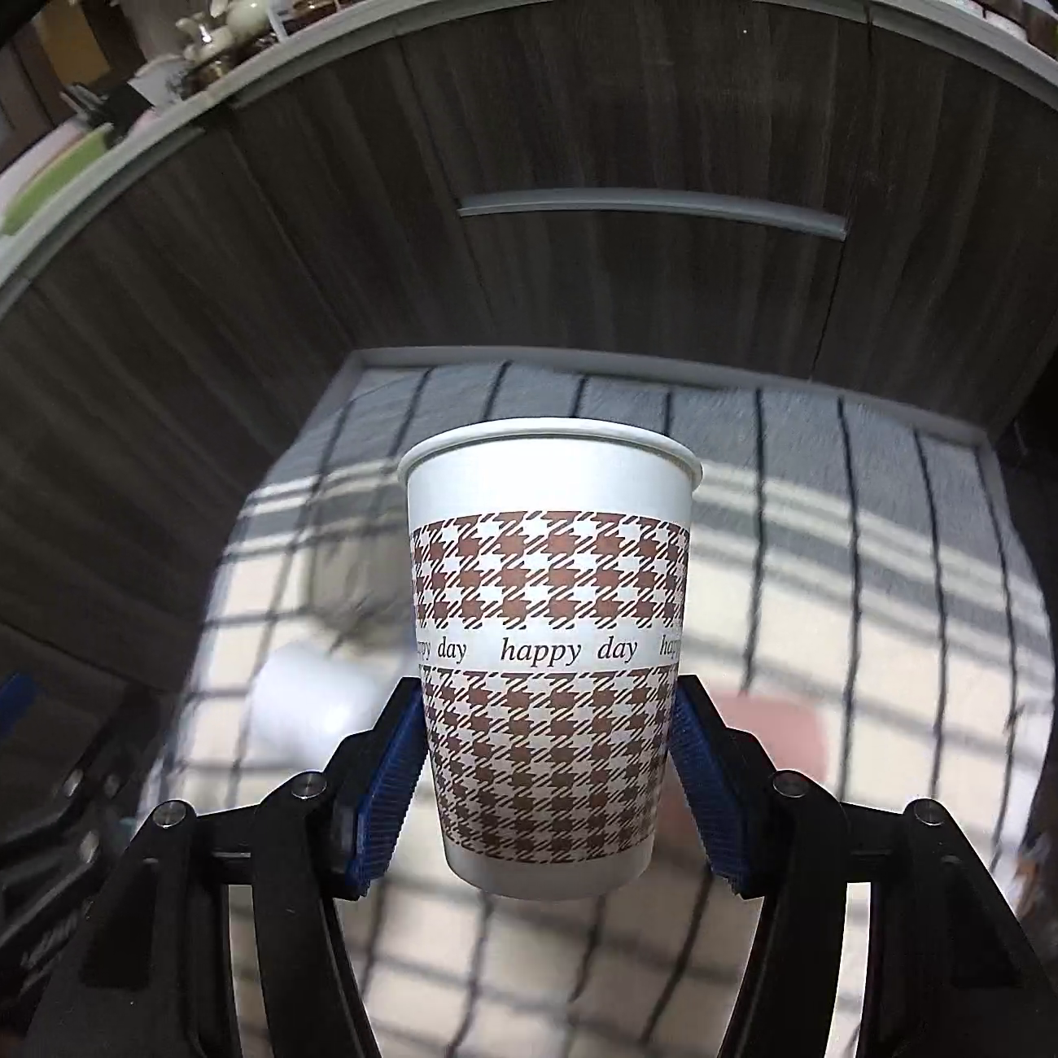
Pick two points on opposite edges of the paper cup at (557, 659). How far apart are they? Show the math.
Actual size ≈ 5.3 cm
Edges: (418, 659), (677, 659)
Size in pixels = 677 - 418 = 259 px
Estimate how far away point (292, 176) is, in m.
0.597
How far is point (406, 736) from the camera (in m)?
0.095
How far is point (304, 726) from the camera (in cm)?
20.0
